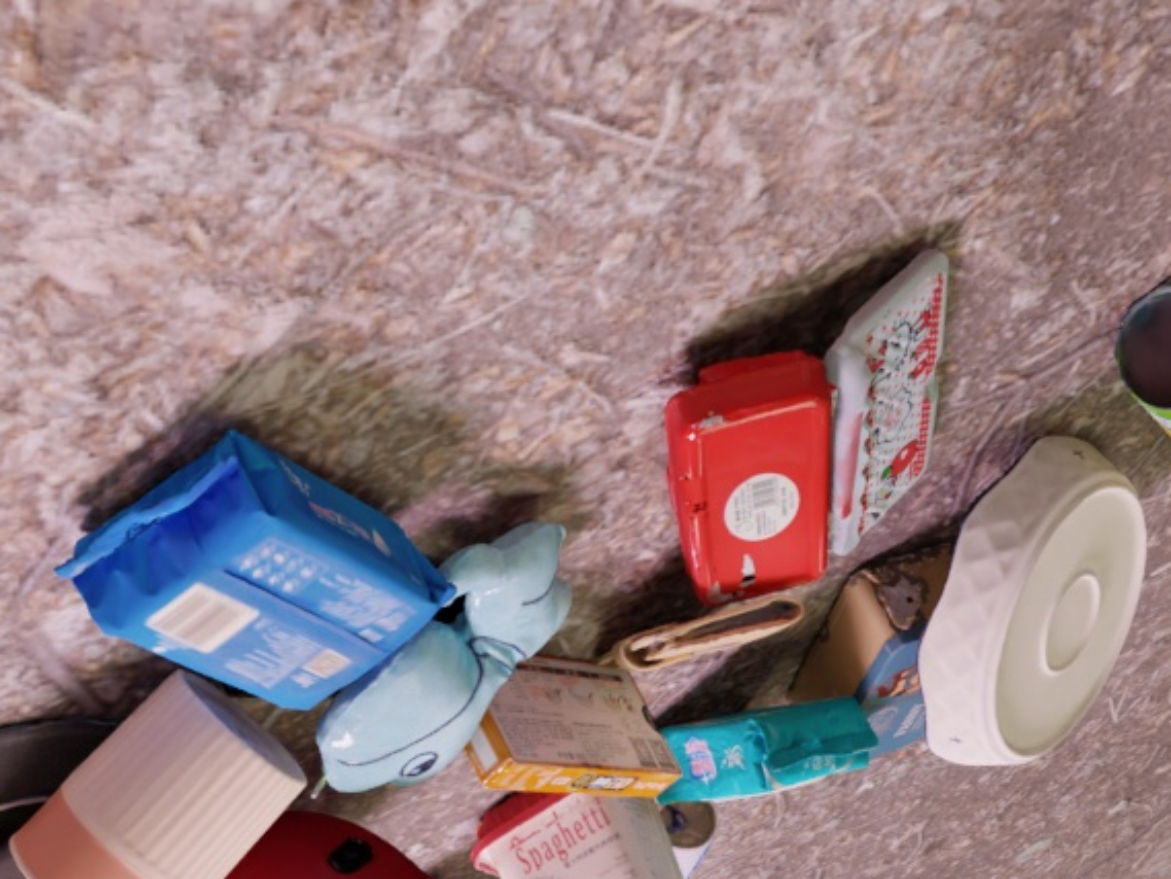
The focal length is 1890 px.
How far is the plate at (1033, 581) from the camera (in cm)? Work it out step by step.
Edge pixels: (1087, 442), (975, 767)
Actual span ≈ 20.2 cm
Apparent span = √((1087 − 975)² + (767 − 442)²) = 344 px
Depth = focal length × actual span / apparent span = 1890 × 20.2 / 344 = 111.0 cm
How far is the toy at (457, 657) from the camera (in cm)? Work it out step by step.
Edge pixels: (559, 524), (341, 792)
Actual span ≈ 16.3 cm
Apparent span = √((559 − 341)² + (792 − 524)²) = 345 px
Depth = focal length × actual span / apparent span = 1890 × 16.3 / 345 = 89.3 cm
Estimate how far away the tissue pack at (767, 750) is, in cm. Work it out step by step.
Edge pixels: (679, 766), (874, 733)
Actual span ≈ 12.1 cm
Apparent span = √((874 − 679)² + (766 − 733)²) = 198 px
Depth = focal length × actual span / apparent span = 1890 × 12.1 / 198 = 115.5 cm
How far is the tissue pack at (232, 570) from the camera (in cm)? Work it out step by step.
Edge pixels: (57, 570), (455, 598)
Actual span ≈ 16.3 cm
Apparent span = √((455 − 57)² + (598 − 570)²) = 399 px
Depth = focal length × actual span / apparent span = 1890 × 16.3 / 399 = 77.2 cm
